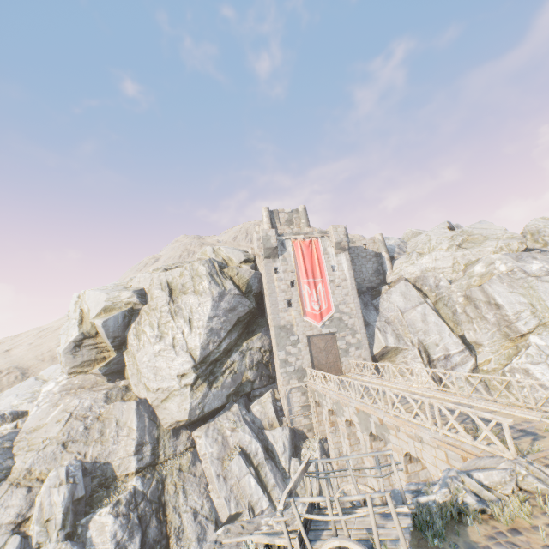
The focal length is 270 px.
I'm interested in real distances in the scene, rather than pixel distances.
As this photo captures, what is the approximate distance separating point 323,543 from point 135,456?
2029 cm

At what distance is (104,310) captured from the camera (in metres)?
26.0

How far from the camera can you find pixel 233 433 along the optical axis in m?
21.6

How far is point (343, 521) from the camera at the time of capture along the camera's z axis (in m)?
4.37

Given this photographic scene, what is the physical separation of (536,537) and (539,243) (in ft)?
96.0

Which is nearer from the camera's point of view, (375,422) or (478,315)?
(375,422)

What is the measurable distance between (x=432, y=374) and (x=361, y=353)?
20.3 feet

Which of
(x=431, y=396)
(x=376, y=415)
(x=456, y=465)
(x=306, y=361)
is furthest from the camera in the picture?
(x=306, y=361)

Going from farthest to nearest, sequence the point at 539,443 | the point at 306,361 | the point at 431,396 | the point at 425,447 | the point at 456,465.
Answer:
1. the point at 306,361
2. the point at 431,396
3. the point at 425,447
4. the point at 456,465
5. the point at 539,443

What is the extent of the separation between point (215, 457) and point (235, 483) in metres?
2.21

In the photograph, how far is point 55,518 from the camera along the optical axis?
51.7ft

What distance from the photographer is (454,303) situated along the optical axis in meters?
27.6

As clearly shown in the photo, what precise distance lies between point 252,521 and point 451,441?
23.0ft

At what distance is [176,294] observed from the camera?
26.4 meters

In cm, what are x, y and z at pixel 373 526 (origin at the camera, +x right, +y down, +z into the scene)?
(152, 386, 421)

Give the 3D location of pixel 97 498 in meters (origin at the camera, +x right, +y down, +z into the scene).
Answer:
(-11.33, 14.35, 17.56)

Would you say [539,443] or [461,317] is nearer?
[539,443]

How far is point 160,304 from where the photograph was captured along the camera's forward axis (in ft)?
84.8

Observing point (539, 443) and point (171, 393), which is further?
point (171, 393)

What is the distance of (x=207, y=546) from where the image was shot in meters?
5.84

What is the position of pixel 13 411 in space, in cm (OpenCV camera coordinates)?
(-2174, 1139, 2284)

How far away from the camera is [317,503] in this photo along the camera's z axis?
588 centimetres

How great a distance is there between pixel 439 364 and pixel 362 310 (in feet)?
27.8
